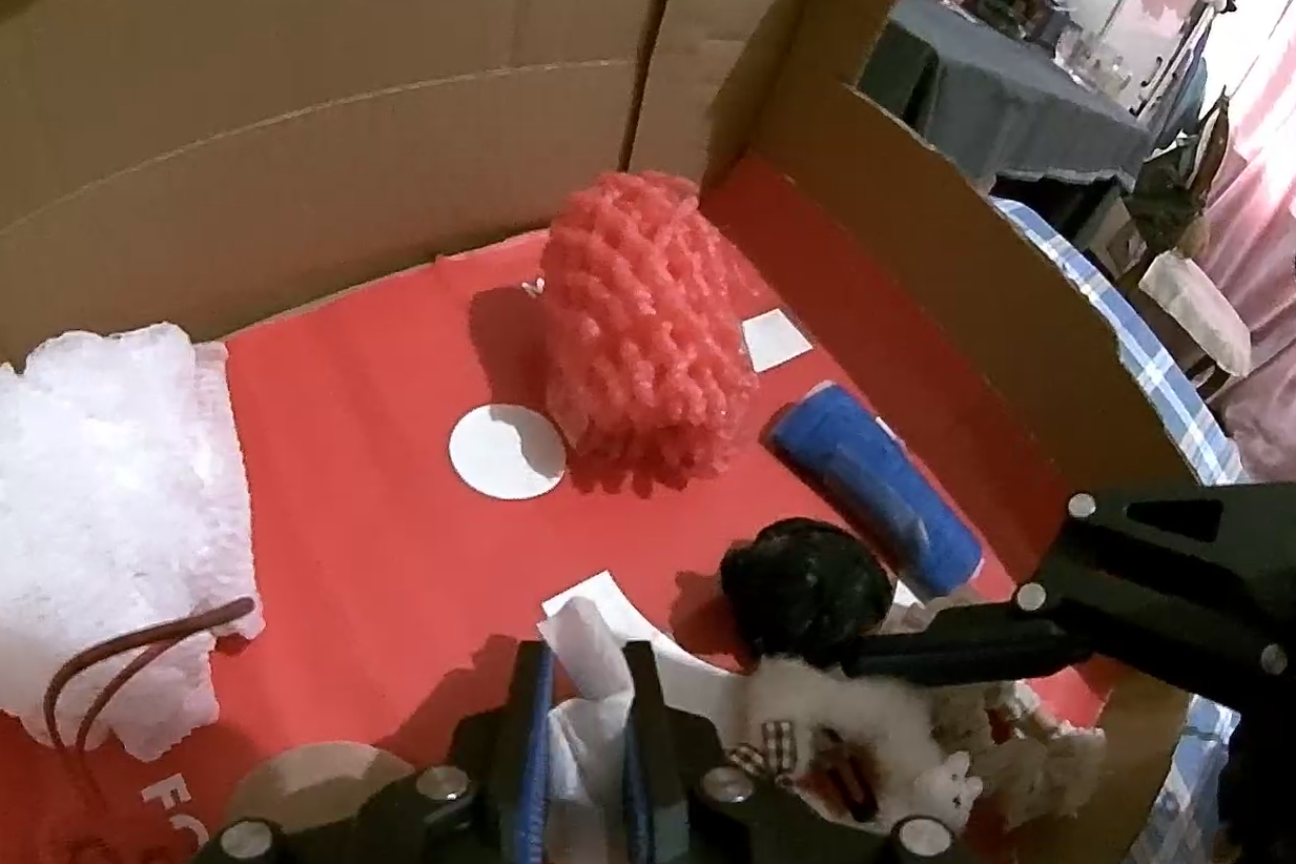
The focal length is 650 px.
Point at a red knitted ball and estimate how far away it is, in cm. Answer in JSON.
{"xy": [651, 378], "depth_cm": 14.6}
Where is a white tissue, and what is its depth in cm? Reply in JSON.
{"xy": [79, 506], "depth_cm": 8.4}
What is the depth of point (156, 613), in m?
0.092
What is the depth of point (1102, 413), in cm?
15.5
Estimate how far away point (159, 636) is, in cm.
9.2
